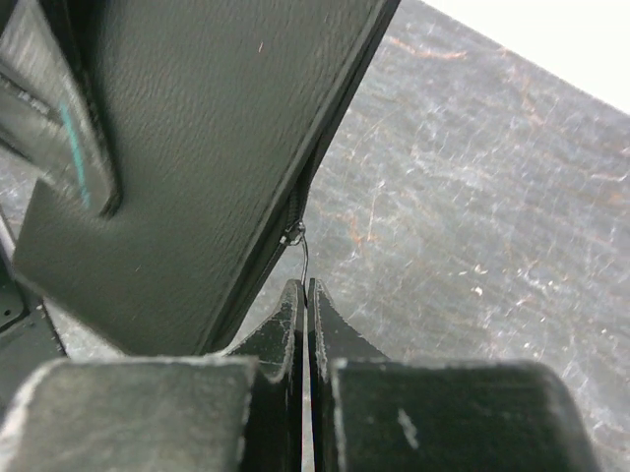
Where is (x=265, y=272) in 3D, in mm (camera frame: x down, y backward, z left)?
(15, -157, 19)

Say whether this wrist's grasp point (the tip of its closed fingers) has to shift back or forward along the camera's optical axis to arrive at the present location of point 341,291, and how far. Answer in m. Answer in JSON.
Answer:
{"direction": "forward", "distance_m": 0.239}

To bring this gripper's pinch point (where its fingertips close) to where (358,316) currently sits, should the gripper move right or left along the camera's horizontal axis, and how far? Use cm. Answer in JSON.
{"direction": "right", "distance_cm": 4.6}

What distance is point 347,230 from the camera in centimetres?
42.5

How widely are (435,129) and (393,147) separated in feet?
0.215

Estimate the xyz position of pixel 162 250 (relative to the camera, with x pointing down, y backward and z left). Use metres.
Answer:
(0.005, -0.146, 0.057)

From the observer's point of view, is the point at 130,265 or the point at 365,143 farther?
the point at 365,143

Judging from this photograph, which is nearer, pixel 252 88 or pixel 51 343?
pixel 252 88

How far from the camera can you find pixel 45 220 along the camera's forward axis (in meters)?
0.156

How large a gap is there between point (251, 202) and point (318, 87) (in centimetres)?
4.5

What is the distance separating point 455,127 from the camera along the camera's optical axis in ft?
1.641

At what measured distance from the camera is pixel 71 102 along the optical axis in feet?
0.454

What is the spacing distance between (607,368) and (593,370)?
0.045ft

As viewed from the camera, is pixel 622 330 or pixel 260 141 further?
pixel 622 330

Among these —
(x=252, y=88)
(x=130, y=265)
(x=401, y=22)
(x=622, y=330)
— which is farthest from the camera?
(x=401, y=22)

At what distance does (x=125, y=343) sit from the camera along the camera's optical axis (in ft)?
0.509

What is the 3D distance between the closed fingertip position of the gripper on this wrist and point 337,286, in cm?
24.5

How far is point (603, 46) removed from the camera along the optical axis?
0.509 metres

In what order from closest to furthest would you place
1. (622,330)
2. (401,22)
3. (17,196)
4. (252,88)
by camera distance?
(252,88) → (622,330) → (17,196) → (401,22)

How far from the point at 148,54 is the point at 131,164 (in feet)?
0.130

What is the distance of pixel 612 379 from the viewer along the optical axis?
13.36 inches

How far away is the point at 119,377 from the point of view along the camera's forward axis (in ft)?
0.112

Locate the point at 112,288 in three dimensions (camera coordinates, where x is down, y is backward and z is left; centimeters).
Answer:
(2.1, -15.3, 8.0)

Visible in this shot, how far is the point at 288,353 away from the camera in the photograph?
0.267 feet

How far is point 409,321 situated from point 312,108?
28.9cm

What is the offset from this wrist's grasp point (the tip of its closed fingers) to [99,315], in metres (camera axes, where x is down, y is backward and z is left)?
(0.011, -0.007, 0.085)

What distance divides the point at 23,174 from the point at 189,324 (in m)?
0.471
